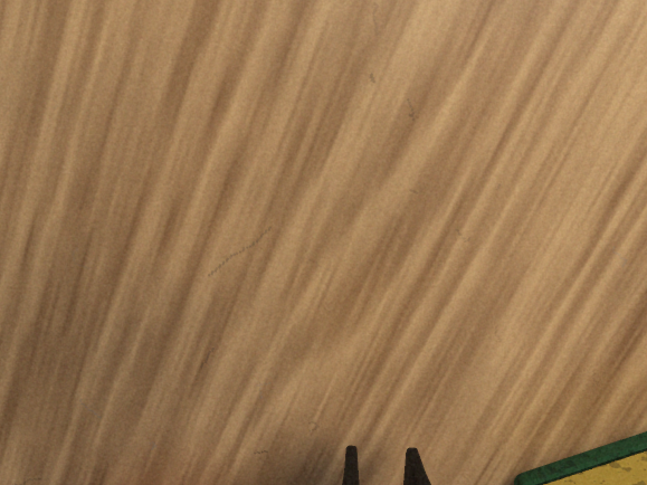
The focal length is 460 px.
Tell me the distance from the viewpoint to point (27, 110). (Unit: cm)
12.4 cm
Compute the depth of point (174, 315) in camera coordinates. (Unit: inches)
5.5 in
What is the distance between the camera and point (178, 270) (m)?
0.136 m
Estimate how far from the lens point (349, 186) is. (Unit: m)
0.129 m
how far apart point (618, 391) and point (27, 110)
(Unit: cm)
19.6 cm
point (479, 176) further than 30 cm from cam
no
